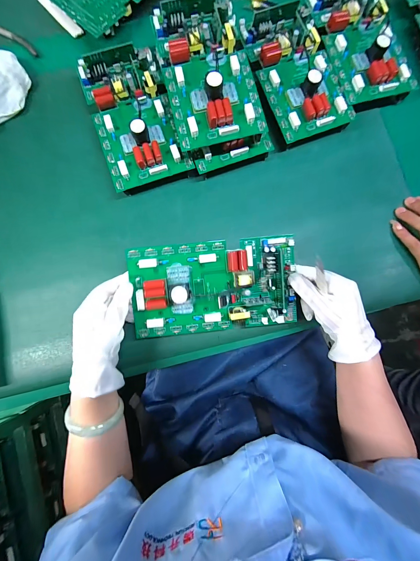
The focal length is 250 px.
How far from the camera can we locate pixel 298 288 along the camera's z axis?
330mm

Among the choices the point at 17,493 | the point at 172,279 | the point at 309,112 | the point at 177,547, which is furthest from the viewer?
the point at 17,493

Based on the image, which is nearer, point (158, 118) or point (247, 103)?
point (247, 103)

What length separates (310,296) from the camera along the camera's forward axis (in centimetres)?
32.3

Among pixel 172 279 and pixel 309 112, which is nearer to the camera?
pixel 172 279

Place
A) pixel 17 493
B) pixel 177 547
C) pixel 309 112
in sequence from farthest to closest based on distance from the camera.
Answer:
pixel 17 493 > pixel 309 112 > pixel 177 547

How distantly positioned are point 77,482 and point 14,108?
0.566 meters

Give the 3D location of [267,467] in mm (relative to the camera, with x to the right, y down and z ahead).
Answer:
(64, 209, 276)

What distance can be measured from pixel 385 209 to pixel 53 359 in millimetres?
580

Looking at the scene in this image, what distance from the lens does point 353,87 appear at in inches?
15.51

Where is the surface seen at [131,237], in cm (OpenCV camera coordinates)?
(-12.8, -7.0, 40.3)

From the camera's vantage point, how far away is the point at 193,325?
0.349 meters

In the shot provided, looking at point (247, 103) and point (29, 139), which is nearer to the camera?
point (247, 103)

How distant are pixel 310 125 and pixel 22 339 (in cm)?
55.5

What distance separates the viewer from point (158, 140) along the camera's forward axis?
1.246ft

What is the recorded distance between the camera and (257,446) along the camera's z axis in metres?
0.312

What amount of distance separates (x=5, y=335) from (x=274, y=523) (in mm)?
416

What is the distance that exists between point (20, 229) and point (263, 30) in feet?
1.673

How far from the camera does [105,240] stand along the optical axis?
1.314ft

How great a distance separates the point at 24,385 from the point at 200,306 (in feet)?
0.928

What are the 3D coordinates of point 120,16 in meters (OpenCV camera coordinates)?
(-0.149, -0.438, 0.409)

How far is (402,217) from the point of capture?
40.0cm

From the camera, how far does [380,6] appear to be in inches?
15.87
